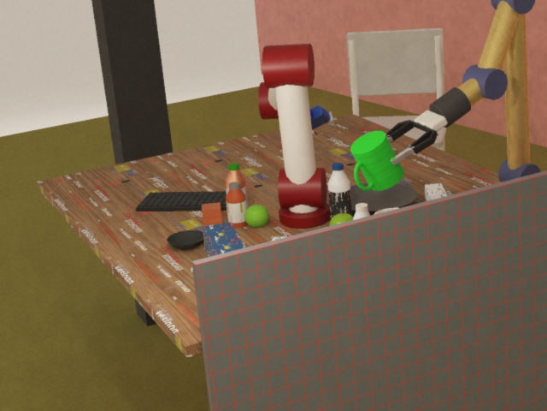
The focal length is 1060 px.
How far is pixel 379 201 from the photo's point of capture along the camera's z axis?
2955 mm

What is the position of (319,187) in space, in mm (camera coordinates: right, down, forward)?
(121, -48, 2791)

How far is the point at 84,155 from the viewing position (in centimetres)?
628.7

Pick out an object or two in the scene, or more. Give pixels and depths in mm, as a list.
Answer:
- bottle (236, 205): 2847 mm
- mug (375, 162): 2412 mm

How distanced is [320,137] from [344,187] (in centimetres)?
86.7

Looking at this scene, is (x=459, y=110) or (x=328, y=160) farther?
(x=328, y=160)

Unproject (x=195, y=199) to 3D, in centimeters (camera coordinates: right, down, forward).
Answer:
(-22.7, -1.6, 306.6)

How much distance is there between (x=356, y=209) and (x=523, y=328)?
0.501 metres

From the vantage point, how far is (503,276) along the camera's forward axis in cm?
235.0

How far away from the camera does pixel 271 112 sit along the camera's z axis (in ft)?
9.920

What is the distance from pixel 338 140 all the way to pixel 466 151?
231.5cm

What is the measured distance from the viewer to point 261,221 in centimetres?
283.1

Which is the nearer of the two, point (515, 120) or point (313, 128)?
point (515, 120)

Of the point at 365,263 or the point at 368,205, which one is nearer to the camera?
the point at 365,263

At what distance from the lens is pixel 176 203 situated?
3052mm

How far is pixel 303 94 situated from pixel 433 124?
0.394m

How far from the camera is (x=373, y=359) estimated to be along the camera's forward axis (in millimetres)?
2258

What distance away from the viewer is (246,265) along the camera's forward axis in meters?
2.063
